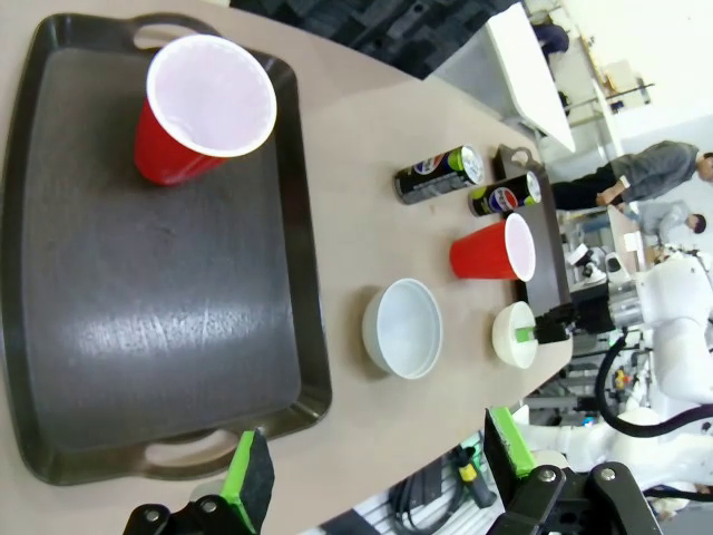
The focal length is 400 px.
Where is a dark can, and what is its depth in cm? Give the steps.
Pixel: (453, 169)
Edges: (433, 157), (444, 193)
Apparent span = √((444 − 433)² + (193 − 157)²) = 38 px
Physical span ≈ 4.8 cm
Distance from the camera = focal length × physical span / apparent span = 400 × 4.8 / 38 = 50.5 cm
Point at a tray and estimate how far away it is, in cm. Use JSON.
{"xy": [162, 312], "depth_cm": 30.4}
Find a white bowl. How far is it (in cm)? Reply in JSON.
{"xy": [402, 328], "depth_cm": 48.8}
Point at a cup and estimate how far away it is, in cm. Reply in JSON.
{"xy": [498, 251], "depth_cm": 53.2}
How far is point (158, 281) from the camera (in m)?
0.306
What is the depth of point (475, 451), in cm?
78.3
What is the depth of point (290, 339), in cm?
38.8
